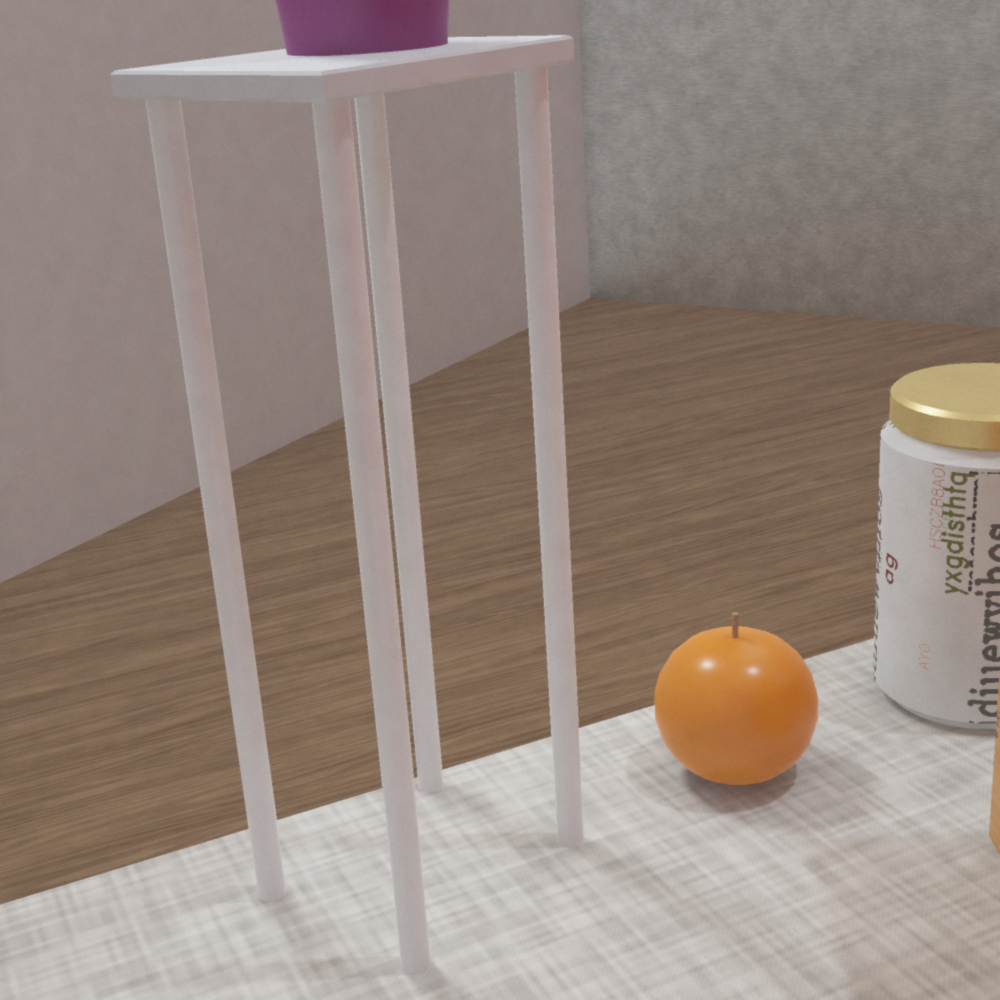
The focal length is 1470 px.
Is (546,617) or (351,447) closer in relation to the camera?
(351,447)

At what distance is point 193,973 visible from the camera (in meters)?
0.496

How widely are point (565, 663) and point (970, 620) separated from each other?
179 millimetres

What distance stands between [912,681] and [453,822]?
0.202 m

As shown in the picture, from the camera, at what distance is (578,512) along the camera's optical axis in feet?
9.301

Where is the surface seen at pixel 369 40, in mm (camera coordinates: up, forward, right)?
(134, 430, -38)

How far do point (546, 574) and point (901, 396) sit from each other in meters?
0.180

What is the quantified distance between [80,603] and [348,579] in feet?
1.535

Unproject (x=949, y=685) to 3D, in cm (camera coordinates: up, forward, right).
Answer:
(-7.6, 60.4, 18.4)

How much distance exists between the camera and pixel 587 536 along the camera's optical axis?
2719mm

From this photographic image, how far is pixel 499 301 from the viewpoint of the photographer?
4.059 m

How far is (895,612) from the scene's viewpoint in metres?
0.615

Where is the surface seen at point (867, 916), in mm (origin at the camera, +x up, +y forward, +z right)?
(-142, 502, 125)

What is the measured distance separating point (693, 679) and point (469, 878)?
0.370ft

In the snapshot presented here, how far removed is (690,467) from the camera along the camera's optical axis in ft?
9.955

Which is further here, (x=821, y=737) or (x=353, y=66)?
(x=821, y=737)

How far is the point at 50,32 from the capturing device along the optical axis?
2.614 metres

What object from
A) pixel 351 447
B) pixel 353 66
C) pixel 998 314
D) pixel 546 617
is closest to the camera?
pixel 353 66

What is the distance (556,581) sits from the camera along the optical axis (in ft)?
1.681

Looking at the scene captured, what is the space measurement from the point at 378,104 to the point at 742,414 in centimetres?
290.6

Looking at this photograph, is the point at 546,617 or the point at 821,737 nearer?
the point at 546,617

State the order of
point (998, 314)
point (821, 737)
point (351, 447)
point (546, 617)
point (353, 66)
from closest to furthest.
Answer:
1. point (353, 66)
2. point (351, 447)
3. point (546, 617)
4. point (821, 737)
5. point (998, 314)

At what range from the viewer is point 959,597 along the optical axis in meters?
0.589
